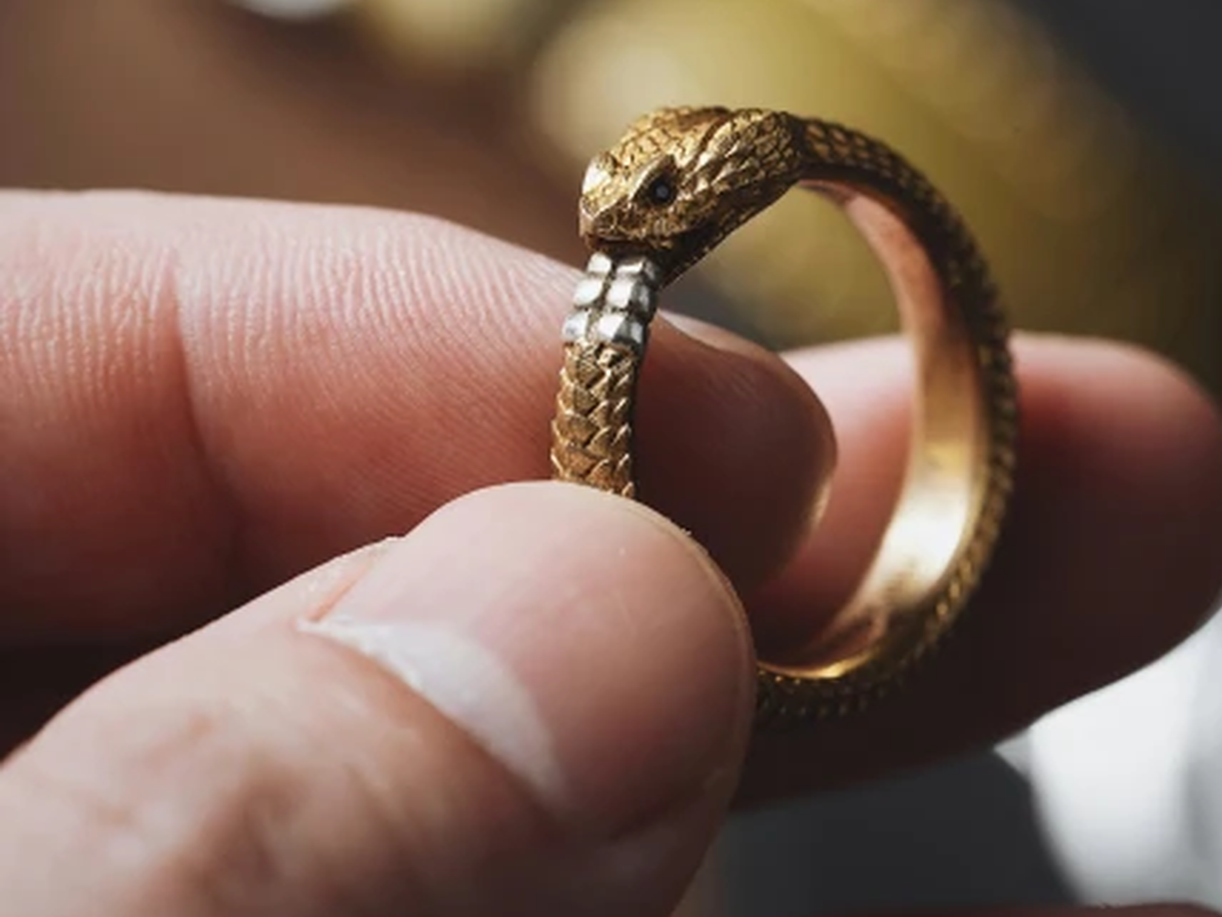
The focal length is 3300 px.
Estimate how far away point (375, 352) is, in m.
0.130
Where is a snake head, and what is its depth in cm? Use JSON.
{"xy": [686, 181], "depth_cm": 11.6}
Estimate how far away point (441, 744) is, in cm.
10.0
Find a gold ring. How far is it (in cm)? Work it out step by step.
Location: (937, 312)
Endpoints: (663, 112), (949, 627)
Span in the image = sqrt((949 - 663)^2 + (627 - 112)^2) = 589 px
True span ≈ 2.2 cm
Distance = focal length * true span / span in the image = 3300 * 2.2 / 589 = 12.3 cm
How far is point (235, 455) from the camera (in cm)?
13.2
